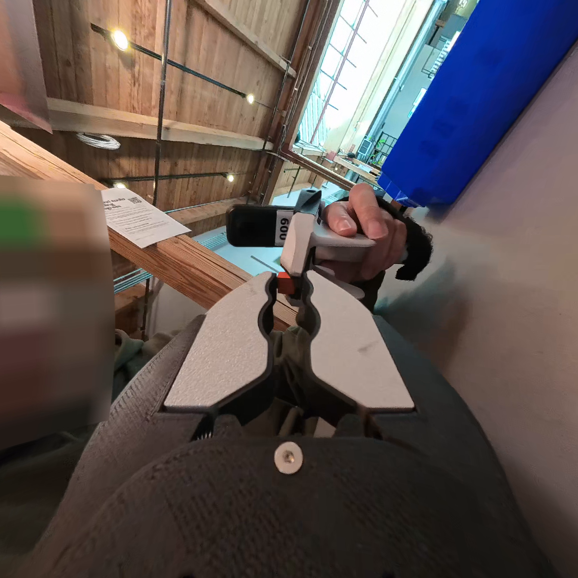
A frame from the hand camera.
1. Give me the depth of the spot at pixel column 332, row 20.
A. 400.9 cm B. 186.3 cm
A
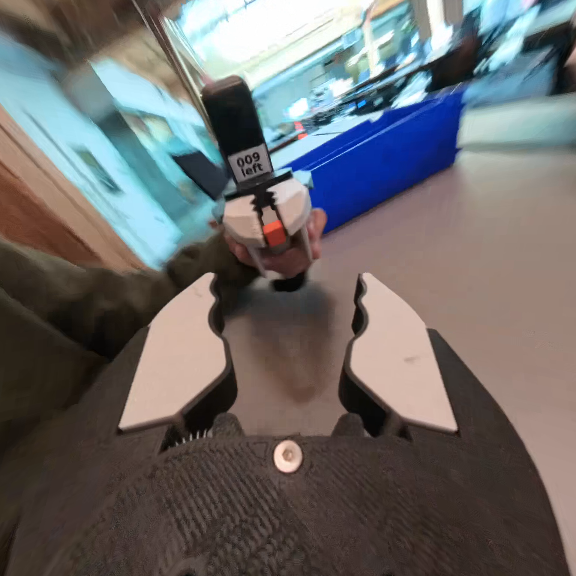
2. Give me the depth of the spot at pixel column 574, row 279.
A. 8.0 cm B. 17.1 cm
B
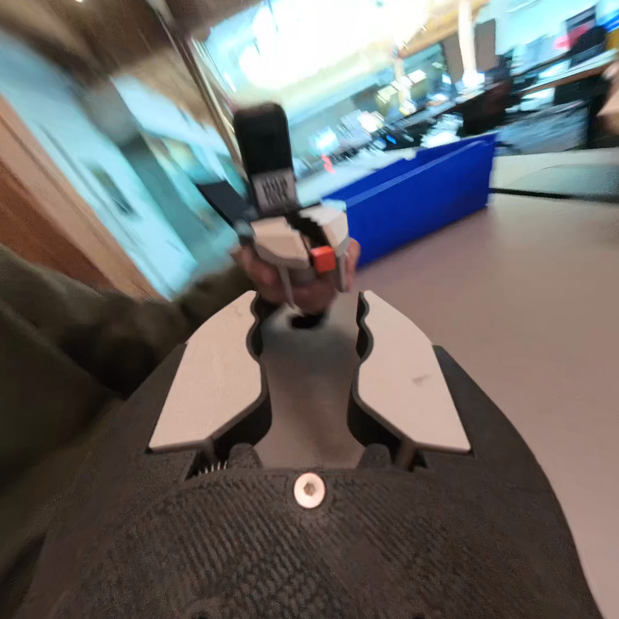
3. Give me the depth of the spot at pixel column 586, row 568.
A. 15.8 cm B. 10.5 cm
B
